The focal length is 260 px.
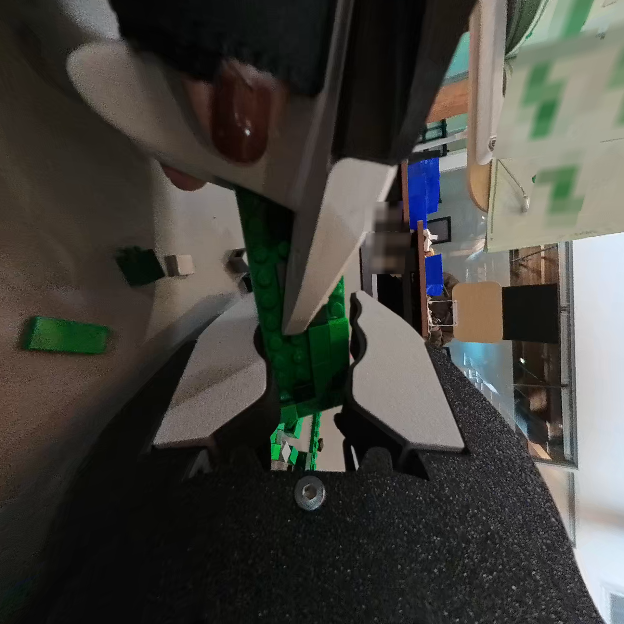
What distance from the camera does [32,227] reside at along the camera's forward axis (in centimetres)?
6.5

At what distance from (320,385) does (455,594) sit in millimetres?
67

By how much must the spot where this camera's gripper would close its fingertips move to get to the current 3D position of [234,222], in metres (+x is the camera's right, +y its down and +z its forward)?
(-0.040, -0.037, -0.007)

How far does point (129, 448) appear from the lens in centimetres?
6.0

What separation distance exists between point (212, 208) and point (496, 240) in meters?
0.345

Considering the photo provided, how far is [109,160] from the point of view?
8.1 cm

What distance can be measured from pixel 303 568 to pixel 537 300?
1.666 meters

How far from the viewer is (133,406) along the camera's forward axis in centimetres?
6.9

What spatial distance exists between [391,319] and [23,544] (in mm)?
119

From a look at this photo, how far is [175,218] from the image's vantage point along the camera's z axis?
10.3cm

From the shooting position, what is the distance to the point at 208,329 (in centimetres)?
9.7

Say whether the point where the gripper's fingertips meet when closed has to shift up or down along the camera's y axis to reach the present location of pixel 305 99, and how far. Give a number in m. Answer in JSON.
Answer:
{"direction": "up", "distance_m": 0.031}

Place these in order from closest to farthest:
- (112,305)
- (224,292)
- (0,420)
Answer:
(0,420), (112,305), (224,292)

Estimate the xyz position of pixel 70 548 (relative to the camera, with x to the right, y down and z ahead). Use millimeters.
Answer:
(-42, 41, 45)

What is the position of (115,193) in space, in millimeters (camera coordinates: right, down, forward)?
(-62, -37, 83)

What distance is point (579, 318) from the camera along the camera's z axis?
2.982m

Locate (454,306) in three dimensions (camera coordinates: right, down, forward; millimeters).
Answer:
(830, -31, 1525)

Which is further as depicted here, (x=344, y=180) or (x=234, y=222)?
(x=234, y=222)

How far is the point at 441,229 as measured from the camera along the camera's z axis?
97.14 inches

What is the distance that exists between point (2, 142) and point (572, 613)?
0.141 meters

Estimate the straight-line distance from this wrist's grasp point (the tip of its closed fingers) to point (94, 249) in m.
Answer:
0.093

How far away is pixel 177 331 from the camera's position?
0.102 meters

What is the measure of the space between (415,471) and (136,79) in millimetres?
97

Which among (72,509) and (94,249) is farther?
(94,249)

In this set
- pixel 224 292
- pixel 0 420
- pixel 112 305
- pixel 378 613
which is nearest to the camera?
pixel 378 613

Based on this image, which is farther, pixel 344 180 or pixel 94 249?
pixel 94 249

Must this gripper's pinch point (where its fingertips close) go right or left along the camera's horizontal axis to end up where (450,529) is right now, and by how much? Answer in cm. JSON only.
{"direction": "right", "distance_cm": 2.3}
